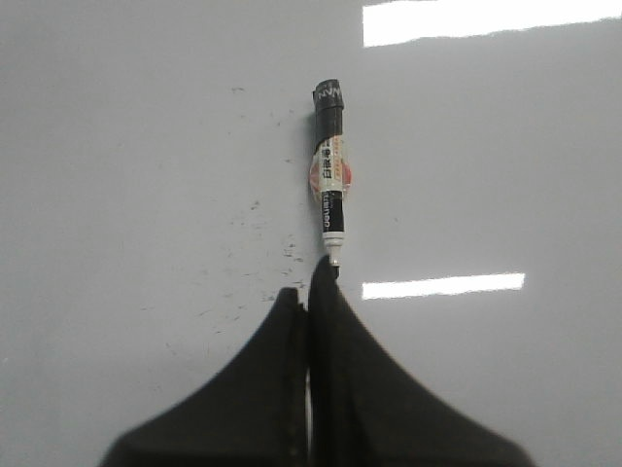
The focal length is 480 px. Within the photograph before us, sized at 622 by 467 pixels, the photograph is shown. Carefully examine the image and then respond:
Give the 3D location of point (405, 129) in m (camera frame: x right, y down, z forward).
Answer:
(0.070, -0.061, 0.355)

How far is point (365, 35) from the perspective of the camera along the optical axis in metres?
0.37

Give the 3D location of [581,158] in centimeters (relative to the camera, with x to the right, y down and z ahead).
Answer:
(19.4, -3.9, 34.6)

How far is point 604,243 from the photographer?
0.33m

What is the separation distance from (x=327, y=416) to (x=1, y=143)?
1.229 feet

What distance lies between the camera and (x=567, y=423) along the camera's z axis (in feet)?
1.01

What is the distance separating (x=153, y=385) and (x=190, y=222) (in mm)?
113

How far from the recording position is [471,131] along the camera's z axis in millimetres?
353

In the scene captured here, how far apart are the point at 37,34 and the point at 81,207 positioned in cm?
14.8

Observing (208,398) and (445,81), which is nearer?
(208,398)

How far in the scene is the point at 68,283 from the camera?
0.34 m

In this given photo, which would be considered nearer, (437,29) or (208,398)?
(208,398)

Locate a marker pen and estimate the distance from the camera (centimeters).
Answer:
[330, 165], 32.5 centimeters

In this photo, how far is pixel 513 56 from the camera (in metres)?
0.36

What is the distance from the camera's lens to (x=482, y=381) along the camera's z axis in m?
0.32

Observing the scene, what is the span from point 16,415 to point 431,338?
28.3cm

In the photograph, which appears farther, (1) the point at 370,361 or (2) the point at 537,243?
(2) the point at 537,243

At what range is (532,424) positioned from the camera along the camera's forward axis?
308mm
